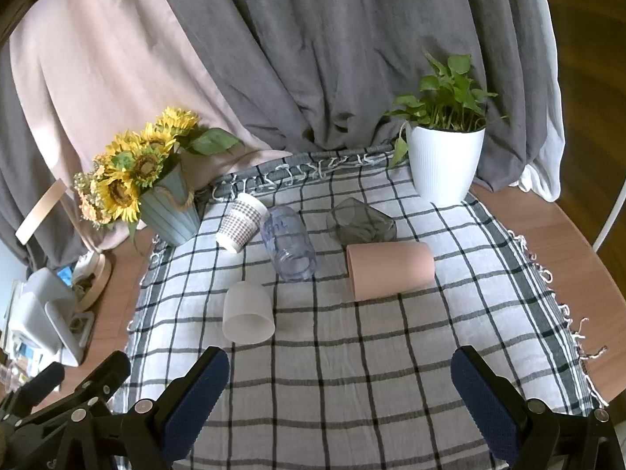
farther from camera (the patterned paper cup at pixel (241, 223) vs the white cup at pixel (248, 318)) ... The patterned paper cup
the patterned paper cup at pixel (241, 223) longest visible dimension ... 106 mm
